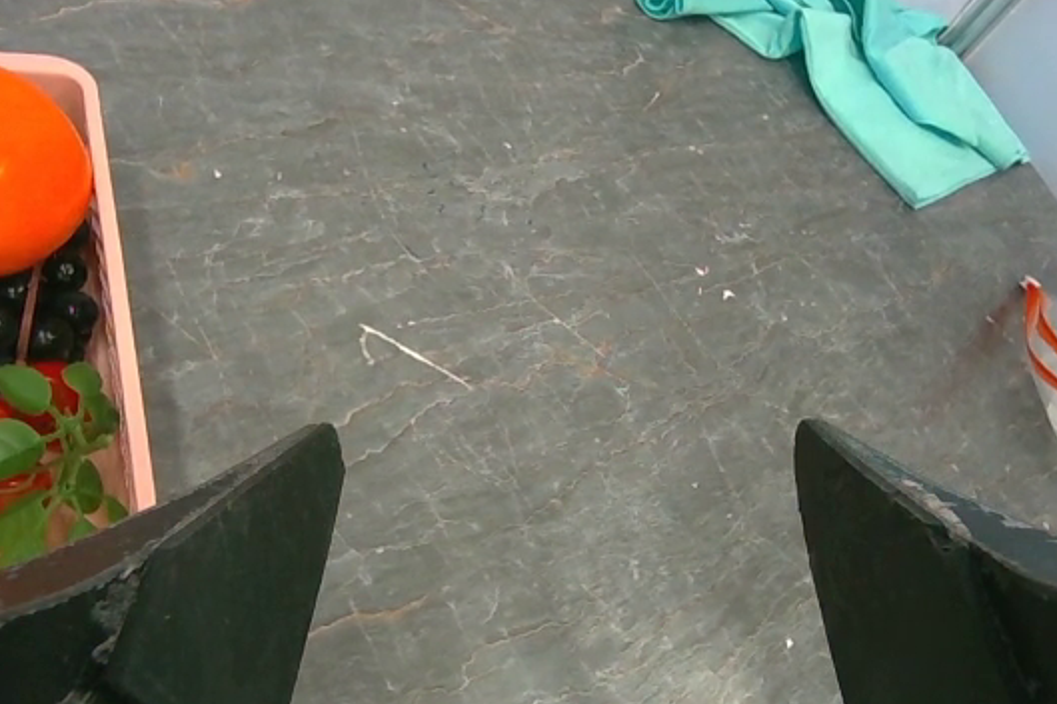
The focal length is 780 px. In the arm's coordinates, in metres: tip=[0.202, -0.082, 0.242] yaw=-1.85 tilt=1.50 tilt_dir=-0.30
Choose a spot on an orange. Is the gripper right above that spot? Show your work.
Orange: pixel (6, 157)
Spot straight below the gripper: (365, 684)
Offset right in the image ≈ -0.167 m
Offset up in the image ≈ 0.144 m
Image right, in the arm's axes = (cos(yaw), sin(yaw)) = (cos(-1.85), sin(-1.85)) = (-0.276, -0.961)
Image up, in the arm's axes = (-sin(yaw), cos(yaw)) = (0.961, -0.276)
Move = offset right × image right + offset up × image up = -0.167 × (-0.276, -0.961) + 0.144 × (0.961, -0.276) = (0.184, 0.121) m
Goal = tip + move = (0.202, -0.082) + (0.184, 0.121) = (0.386, 0.039) m
Distance to move = √(0.184² + 0.121²) = 0.220 m
Lined up (within 0.02 m)? 0.220 ≥ 0.02, so no
